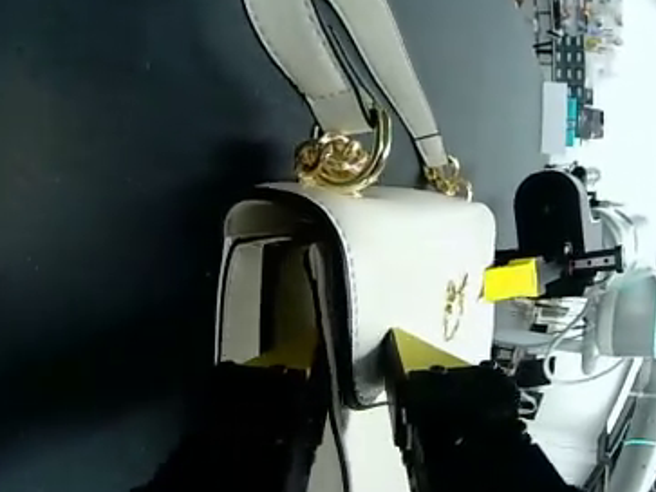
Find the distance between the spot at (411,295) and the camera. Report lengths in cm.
~12.7 centimeters

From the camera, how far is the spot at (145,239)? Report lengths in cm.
~9.5 centimeters

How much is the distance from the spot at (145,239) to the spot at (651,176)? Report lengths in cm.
~574.0 centimeters

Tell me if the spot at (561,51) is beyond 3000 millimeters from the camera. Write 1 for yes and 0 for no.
1

